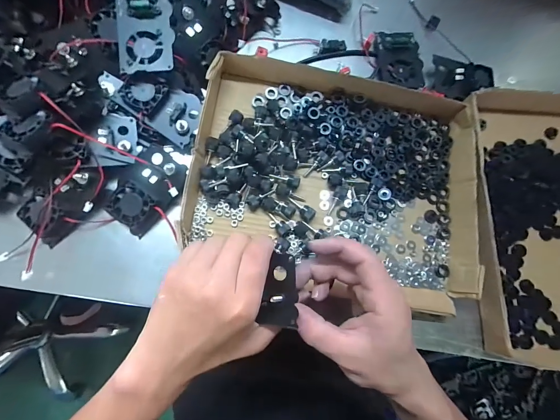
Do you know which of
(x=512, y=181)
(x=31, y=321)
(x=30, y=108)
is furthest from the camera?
(x=31, y=321)

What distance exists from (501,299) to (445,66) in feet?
0.964

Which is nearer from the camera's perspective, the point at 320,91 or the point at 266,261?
the point at 266,261

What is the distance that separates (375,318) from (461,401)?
0.849 m

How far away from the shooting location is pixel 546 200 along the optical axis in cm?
35.6

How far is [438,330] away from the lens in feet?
1.046

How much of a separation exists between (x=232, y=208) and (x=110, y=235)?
0.137 m

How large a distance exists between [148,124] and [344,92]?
0.237m

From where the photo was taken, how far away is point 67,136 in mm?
285

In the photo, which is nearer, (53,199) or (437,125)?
(53,199)

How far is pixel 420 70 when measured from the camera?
371mm

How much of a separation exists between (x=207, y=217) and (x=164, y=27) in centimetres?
20.6

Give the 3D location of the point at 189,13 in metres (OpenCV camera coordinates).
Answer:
(-0.099, -0.215, 0.309)

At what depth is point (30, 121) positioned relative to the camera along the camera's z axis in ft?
0.870

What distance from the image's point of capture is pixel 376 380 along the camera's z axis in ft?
0.712

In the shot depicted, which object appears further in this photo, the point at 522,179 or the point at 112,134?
the point at 522,179

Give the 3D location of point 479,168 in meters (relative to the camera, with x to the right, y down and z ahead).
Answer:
(0.233, -0.048, 0.330)

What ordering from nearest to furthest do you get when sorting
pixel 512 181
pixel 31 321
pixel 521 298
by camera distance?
pixel 521 298 < pixel 512 181 < pixel 31 321

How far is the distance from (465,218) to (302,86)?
250mm

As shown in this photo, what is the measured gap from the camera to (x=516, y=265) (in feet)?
1.083

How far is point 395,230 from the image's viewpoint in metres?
0.336

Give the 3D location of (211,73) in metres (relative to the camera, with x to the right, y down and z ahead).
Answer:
(-0.075, -0.149, 0.308)

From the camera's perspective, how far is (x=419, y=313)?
1.064 feet
